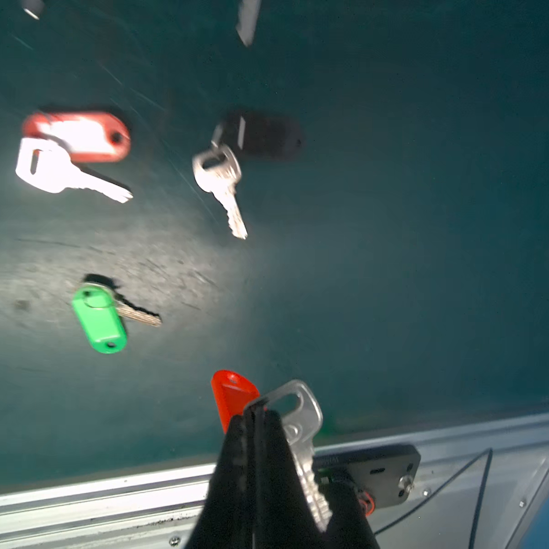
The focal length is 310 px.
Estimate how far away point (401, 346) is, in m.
0.253
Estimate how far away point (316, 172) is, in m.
0.192
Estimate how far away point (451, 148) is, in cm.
20.4
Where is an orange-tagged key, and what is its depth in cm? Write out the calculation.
Pixel: (93, 136)
Edge pixels: (38, 138), (129, 136)
Apparent size = √((129 − 38)² + (138 − 136)²) = 91 px
True size ≈ 4.5 cm
Depth = focal length × true size ÷ apparent size = 310 × 4.5 ÷ 91 = 15.3 cm
